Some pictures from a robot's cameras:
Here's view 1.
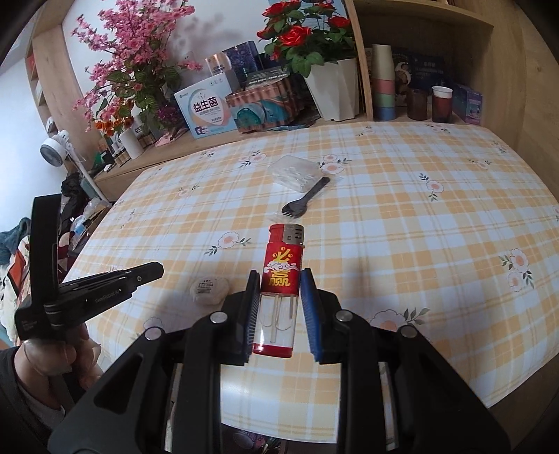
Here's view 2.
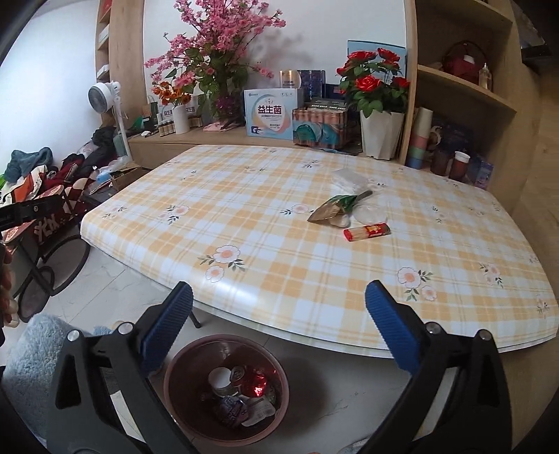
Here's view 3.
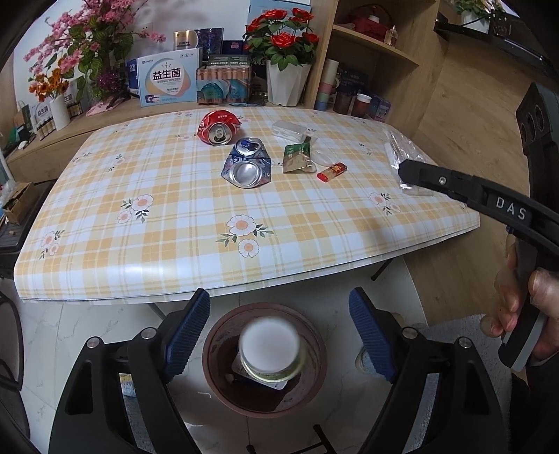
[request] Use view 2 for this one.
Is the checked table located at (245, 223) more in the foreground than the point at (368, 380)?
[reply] yes
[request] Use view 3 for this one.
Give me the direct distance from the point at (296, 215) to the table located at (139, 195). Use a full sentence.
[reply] From the point at (296, 215) to the table located at (139, 195) it is 26.3 centimetres.
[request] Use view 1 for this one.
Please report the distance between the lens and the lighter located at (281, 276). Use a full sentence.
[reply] The depth of the lighter located at (281, 276) is 12.2 centimetres.
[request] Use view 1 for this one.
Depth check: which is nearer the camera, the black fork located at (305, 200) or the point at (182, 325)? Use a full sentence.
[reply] Of the black fork located at (305, 200) and the point at (182, 325), the lower depth value goes to the point at (182, 325).
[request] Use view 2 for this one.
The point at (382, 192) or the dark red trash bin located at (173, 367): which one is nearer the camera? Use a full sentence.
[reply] Of the dark red trash bin located at (173, 367) and the point at (382, 192), the one nearer the lens is the dark red trash bin located at (173, 367).
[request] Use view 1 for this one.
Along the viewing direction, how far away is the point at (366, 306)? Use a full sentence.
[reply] From the lens, the point at (366, 306) is about 18.3 centimetres away.
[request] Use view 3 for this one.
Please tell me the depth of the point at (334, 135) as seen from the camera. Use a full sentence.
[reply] Looking through the camera, the point at (334, 135) is about 55.5 centimetres away.
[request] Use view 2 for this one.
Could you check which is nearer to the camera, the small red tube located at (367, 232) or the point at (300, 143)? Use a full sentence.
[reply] In the comparison between the small red tube located at (367, 232) and the point at (300, 143), the closer to the camera is the small red tube located at (367, 232).
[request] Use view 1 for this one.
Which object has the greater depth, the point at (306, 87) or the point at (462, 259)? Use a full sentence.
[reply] Depth comparison of the point at (306, 87) and the point at (462, 259): the farther is the point at (306, 87).
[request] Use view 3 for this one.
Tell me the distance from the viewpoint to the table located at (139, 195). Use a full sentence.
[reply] The table located at (139, 195) appears at a camera distance of 30.5 centimetres.
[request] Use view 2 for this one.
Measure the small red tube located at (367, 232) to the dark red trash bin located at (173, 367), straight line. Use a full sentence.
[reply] Going straight from the small red tube located at (367, 232) to the dark red trash bin located at (173, 367) covers 47.5 centimetres.
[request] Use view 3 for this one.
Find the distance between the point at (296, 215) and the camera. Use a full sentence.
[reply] The distance between the lens and the point at (296, 215) is 32.5 centimetres.
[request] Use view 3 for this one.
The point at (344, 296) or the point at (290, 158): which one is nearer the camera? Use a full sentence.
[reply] Between the point at (344, 296) and the point at (290, 158), the one that comes first in depth is the point at (290, 158).
